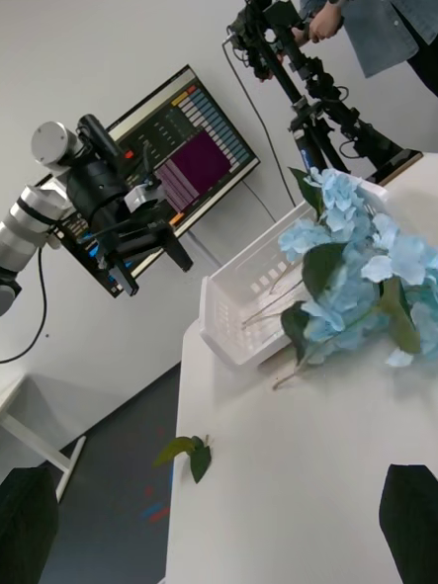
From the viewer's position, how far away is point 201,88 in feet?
6.91

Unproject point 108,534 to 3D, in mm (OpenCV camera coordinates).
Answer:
(-563, 1232, 1963)

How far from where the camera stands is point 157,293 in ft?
8.68

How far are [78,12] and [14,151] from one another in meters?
0.83

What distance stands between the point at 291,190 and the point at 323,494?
2.21 m

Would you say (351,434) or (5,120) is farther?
(5,120)

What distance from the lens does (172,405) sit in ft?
8.28

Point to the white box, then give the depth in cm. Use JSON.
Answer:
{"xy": [248, 310], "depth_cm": 85.4}

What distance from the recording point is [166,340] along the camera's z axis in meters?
2.80

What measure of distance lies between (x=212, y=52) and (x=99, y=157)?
191.7cm

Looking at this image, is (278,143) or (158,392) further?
(158,392)

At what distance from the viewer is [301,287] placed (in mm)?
772

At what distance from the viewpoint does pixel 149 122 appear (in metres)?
2.04

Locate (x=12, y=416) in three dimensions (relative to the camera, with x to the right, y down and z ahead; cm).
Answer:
(-158.6, 95.7, 293.7)

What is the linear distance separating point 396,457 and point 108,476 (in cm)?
239.7

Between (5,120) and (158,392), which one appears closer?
(5,120)

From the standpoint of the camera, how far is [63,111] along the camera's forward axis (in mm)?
2166

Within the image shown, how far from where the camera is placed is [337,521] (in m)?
0.38
